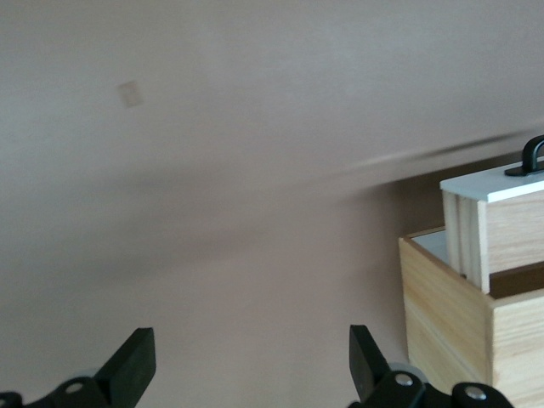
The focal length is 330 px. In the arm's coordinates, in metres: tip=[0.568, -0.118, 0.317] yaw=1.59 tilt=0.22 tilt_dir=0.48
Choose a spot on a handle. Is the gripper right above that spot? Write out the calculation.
Handle: pixel (529, 167)
Spot straight below the gripper: (244, 188)
Gap right in the picture: about 0.301 m
Gap up in the picture: about 0.044 m
Picture right, in the arm's axes = (cos(yaw), sin(yaw)) = (cos(1.59), sin(1.59)) = (-0.019, 1.000)
Picture up, in the arm's axes = (-sin(yaw), cos(yaw)) = (-1.000, -0.019)
Move = gap right * picture right + gap up * picture up = 0.301 * (-0.019, 1.000) + 0.044 * (-1.000, -0.019) = (-0.050, 0.300) m
New position = tip + move = (0.568, -0.118) + (-0.050, 0.300) = (0.518, 0.182) m
Length of the move = sqrt((-0.050)^2 + 0.300^2) = 0.304 m
Lined up (within 0.02 m)? 0.304 >= 0.02, so no
